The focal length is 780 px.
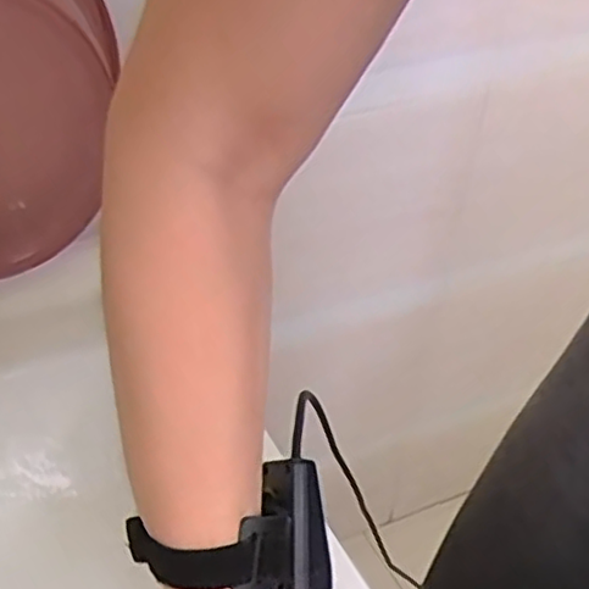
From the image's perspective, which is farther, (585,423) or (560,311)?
(560,311)

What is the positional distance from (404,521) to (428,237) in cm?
65.4

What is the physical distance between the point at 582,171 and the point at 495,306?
0.22 metres

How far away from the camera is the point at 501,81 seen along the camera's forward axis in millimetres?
978

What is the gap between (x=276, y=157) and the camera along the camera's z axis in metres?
0.30

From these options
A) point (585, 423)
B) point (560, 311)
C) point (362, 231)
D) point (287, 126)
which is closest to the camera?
point (287, 126)

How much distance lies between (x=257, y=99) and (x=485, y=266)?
37.03 inches

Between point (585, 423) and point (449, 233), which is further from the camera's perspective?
point (449, 233)

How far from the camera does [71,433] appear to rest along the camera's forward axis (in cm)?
64.2

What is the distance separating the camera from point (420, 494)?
1.45 meters

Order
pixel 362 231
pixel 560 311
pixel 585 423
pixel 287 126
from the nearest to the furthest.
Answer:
pixel 287 126
pixel 585 423
pixel 362 231
pixel 560 311

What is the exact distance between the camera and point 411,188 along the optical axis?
1.00 m

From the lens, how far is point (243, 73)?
0.28 metres

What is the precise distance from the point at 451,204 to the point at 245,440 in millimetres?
794

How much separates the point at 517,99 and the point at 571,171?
0.18 meters

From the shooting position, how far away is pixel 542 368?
1.34 metres

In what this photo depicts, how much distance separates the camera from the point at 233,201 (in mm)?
299

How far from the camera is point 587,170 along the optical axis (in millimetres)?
1157

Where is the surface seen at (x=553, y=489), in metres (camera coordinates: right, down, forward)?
(0.180, 0.138, 0.549)

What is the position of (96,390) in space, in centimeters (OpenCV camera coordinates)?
(-17.2, 8.4, 65.8)

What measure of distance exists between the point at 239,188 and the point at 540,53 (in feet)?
2.58

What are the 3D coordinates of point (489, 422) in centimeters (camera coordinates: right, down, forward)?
(33.9, 22.9, 138.3)

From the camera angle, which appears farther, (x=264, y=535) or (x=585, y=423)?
(x=585, y=423)
